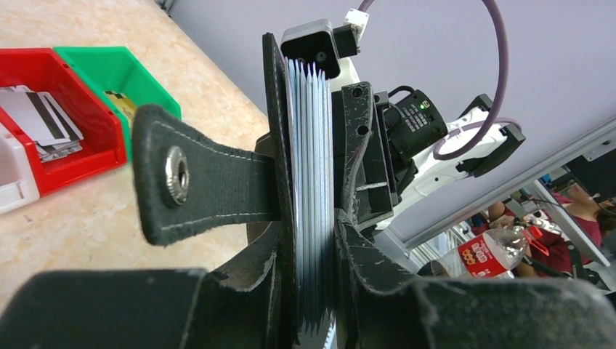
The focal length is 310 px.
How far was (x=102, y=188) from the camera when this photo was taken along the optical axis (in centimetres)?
45.0

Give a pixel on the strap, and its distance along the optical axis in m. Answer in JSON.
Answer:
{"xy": [203, 185], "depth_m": 0.074}

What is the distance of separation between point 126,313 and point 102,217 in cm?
48.1

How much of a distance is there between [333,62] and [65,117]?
1.387 feet

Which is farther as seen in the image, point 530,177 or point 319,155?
point 530,177

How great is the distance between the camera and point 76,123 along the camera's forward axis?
458mm

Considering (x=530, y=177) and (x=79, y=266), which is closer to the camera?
(x=79, y=266)

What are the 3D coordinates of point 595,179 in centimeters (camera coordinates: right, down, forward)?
(77.0, 1.3, 84.6)

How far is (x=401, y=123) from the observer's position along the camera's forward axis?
0.30 m

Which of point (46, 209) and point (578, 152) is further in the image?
point (578, 152)

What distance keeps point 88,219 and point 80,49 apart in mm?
259

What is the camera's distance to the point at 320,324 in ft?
0.36

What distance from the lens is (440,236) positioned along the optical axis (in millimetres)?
1226

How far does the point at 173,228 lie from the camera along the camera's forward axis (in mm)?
62

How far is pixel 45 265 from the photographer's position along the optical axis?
354mm

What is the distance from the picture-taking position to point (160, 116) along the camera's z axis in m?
0.06

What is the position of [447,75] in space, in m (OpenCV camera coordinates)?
(0.334, -0.246, 0.775)

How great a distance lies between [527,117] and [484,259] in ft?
1.20
